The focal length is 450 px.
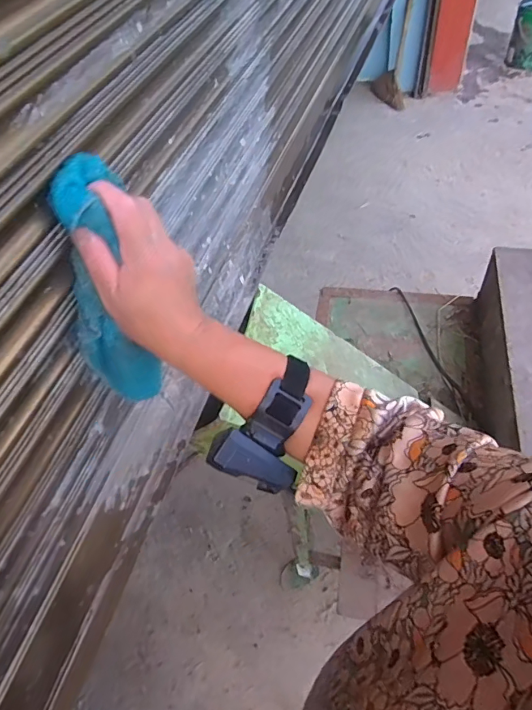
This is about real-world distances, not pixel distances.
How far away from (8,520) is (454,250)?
218.8 cm

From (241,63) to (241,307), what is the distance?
12.07 inches

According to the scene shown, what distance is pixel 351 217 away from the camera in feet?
7.69

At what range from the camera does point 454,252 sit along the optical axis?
6.964 feet

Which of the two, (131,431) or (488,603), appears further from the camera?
(131,431)

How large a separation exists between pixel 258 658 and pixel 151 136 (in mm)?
1246

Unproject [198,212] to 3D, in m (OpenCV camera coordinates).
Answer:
(-0.077, -0.163, 0.513)

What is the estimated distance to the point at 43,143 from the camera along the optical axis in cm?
28.5

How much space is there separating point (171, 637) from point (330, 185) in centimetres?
217.3

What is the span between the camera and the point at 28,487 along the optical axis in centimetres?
33.8

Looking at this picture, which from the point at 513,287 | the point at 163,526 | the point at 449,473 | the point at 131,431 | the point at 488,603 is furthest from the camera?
the point at 163,526

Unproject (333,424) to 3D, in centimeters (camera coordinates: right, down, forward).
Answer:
(5.2, 5.4, 35.1)

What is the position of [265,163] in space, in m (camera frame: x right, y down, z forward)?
(0.000, -0.296, 0.697)

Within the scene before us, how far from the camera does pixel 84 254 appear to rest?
0.31 meters

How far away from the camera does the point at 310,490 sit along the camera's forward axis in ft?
1.16

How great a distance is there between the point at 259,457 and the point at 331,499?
6.5cm

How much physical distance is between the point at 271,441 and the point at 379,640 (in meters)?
0.15

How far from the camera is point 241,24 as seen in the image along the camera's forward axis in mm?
515

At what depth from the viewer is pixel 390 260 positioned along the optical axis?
2.13 metres

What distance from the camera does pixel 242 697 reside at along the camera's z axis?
3.669 feet

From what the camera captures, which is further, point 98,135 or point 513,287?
point 513,287

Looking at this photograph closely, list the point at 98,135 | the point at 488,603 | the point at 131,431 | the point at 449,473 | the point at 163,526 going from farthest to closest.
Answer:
the point at 163,526
the point at 131,431
the point at 98,135
the point at 449,473
the point at 488,603

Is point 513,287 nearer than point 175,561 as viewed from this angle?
Yes
